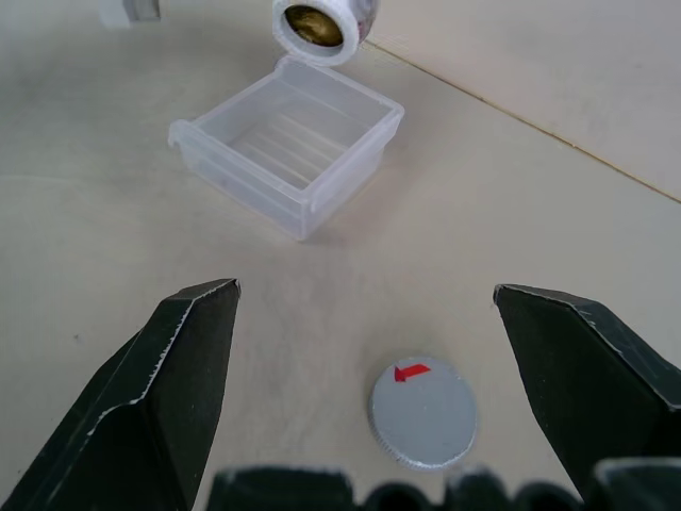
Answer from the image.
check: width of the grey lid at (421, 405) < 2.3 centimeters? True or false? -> False
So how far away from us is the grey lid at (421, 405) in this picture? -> 0.196 meters
